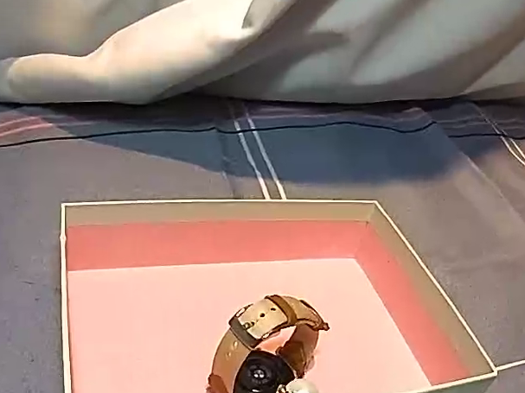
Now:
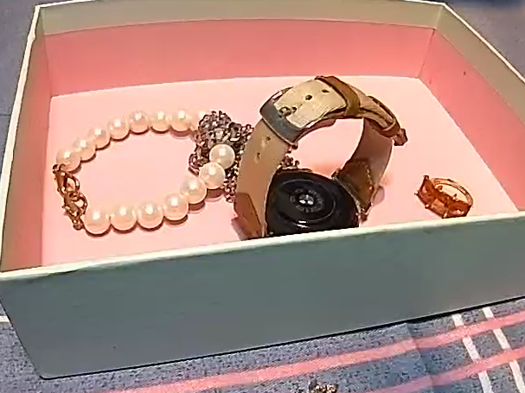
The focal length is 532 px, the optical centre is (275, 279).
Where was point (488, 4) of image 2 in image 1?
[419, 179]
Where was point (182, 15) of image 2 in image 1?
[173, 218]
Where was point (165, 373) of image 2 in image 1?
out of view
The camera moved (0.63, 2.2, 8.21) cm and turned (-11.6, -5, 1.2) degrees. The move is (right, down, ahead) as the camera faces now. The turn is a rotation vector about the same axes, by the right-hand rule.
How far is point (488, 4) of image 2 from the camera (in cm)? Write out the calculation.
Same point in image 1: (419, 179)
Lens distortion: too large to triangulate
Estimated depth ≈ 33.2 cm
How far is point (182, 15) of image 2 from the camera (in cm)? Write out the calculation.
Same point in image 1: (173, 218)
Lens distortion: too large to triangulate
Estimated depth ≈ 21.4 cm
